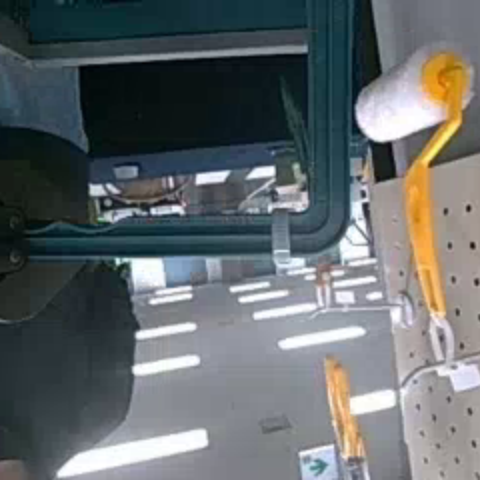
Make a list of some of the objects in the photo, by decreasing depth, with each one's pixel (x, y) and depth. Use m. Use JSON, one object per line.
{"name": "metal pegboard hook", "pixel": [401, 311], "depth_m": 0.452}
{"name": "yellow paint roller", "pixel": [433, 87], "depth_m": 0.228}
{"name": "yellow handled tool", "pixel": [445, 79], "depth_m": 0.224}

